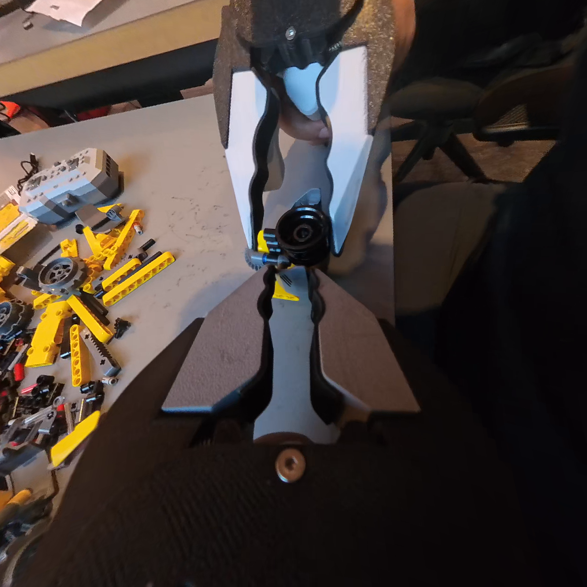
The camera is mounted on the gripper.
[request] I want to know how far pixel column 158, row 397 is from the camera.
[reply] 67 mm.
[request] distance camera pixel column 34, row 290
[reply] 228 mm.
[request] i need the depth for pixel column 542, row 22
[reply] 200 mm.
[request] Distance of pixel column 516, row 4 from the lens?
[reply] 186 mm.
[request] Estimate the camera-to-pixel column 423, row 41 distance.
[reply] 194 mm.
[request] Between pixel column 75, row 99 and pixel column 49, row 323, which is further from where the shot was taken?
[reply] Pixel column 75, row 99.
